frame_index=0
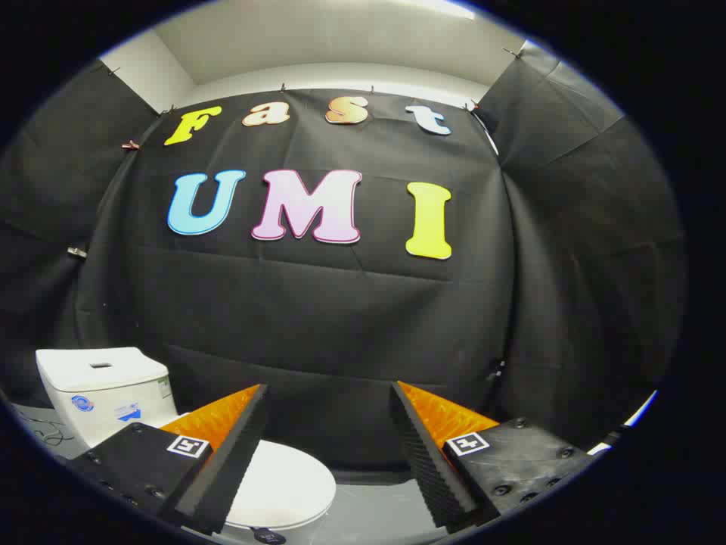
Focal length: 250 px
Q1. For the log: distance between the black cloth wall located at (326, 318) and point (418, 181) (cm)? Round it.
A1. roughly 67cm

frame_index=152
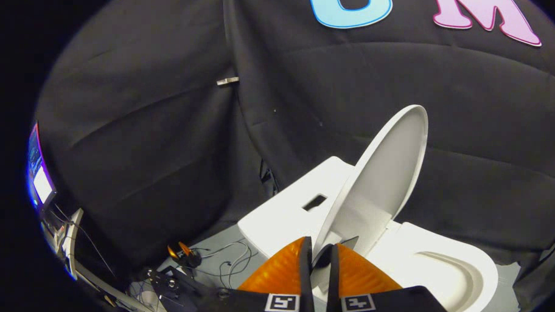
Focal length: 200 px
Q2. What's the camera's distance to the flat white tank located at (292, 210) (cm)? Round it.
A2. roughly 46cm

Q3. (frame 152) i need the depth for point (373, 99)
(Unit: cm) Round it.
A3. roughly 62cm

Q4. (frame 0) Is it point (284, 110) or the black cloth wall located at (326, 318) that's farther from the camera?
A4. point (284, 110)

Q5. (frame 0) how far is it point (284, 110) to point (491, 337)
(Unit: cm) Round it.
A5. roughly 147cm

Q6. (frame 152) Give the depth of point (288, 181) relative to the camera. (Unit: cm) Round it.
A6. roughly 127cm

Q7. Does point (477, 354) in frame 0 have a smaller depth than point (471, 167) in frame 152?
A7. no

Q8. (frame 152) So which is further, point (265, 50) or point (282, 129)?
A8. point (282, 129)

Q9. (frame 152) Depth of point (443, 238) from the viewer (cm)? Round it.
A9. roughly 35cm

